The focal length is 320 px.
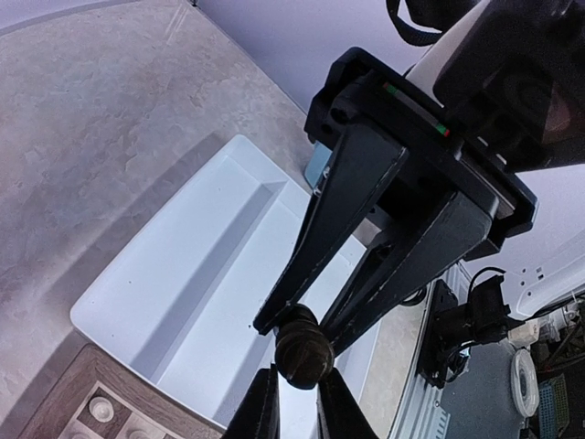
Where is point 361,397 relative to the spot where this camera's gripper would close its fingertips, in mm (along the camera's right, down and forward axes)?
(79, 158, 242)

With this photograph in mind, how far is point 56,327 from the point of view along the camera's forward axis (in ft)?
0.632

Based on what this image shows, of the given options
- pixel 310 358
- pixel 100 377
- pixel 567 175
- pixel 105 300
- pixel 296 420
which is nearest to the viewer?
pixel 310 358

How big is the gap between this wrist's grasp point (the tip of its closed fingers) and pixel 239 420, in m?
0.034

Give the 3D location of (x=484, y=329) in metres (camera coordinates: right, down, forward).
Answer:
(0.271, 0.155, 0.385)

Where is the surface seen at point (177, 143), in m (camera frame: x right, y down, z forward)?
(-0.131, -0.087, 0.344)

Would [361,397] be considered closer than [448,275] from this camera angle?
Yes

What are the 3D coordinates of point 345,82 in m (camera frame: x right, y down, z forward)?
(0.020, -0.052, 0.114)

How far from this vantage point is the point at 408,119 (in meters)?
0.098

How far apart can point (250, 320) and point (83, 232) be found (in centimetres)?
17.5

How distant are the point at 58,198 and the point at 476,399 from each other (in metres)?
0.701

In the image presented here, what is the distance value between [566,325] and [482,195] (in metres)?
1.206

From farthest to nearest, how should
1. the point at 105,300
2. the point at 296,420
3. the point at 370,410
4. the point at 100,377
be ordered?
the point at 370,410 → the point at 296,420 → the point at 105,300 → the point at 100,377

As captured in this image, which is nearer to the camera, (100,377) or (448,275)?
(100,377)

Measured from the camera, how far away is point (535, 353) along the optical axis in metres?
1.246

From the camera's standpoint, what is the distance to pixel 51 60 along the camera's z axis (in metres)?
0.275

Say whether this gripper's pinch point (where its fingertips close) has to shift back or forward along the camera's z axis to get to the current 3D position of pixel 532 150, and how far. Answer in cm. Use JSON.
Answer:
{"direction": "back", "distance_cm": 3.7}

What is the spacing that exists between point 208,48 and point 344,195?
0.474 metres

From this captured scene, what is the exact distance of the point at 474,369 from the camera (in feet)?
1.670

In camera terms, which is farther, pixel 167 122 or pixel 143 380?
pixel 167 122

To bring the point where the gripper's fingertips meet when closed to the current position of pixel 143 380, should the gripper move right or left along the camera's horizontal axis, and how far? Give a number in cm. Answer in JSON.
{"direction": "left", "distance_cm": 10.8}

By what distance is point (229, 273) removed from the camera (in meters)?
0.310

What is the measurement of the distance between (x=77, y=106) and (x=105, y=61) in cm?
8.9

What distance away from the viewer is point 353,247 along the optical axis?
1.336 feet

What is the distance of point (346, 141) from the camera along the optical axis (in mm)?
98

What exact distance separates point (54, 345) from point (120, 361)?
61 millimetres

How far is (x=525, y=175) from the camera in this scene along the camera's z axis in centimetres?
49.7
